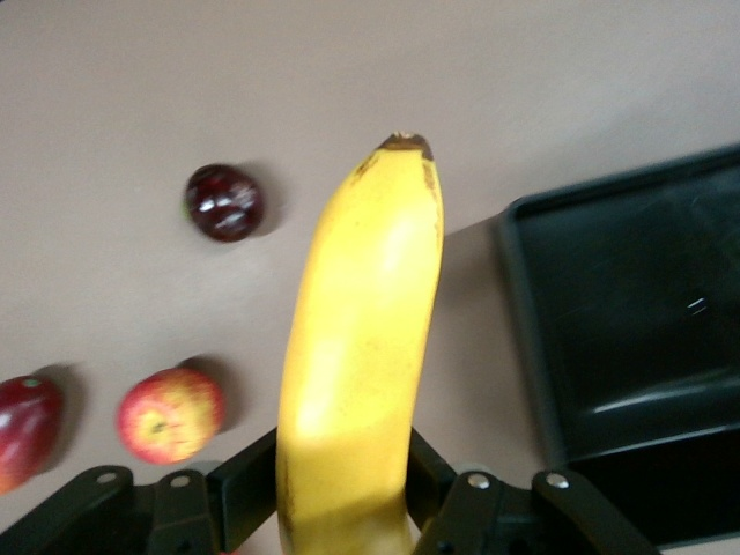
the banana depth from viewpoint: 10 cm.
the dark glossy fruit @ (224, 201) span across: 6 cm.
